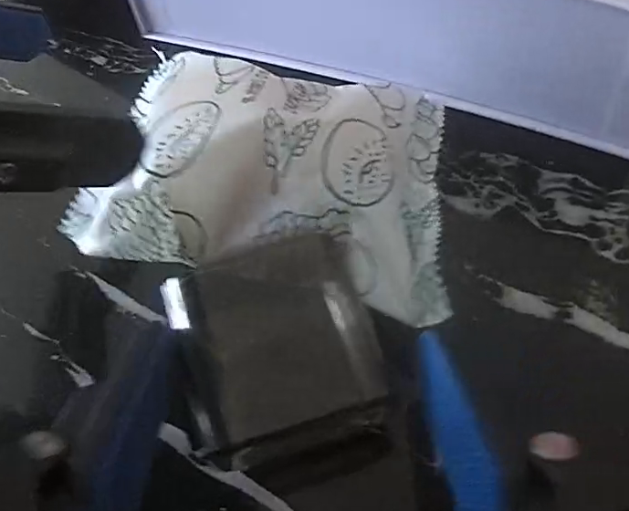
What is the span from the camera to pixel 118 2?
0.889ft

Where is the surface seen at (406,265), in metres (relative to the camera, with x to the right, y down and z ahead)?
(0.022, 0.003, 0.135)

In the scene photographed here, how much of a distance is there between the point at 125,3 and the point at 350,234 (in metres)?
0.218

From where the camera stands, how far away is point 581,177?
0.583 feet

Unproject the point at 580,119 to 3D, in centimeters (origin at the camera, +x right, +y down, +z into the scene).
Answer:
(9.3, -4.5, 17.6)

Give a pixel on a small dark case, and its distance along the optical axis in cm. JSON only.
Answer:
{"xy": [288, 359], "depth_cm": 11.8}

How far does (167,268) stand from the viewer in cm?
17.5

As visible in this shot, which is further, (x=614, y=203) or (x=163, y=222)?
(x=614, y=203)

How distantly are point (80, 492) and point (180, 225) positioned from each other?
0.253ft

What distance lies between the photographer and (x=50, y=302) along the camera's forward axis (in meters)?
0.172

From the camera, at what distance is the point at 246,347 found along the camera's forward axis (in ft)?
0.389

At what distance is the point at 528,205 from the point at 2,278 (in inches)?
7.19

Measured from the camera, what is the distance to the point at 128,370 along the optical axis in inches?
4.04

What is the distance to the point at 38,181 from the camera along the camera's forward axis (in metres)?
0.111

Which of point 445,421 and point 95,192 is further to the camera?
point 95,192

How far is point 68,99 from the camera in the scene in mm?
228

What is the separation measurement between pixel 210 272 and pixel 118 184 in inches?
1.50

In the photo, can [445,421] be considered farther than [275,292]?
No
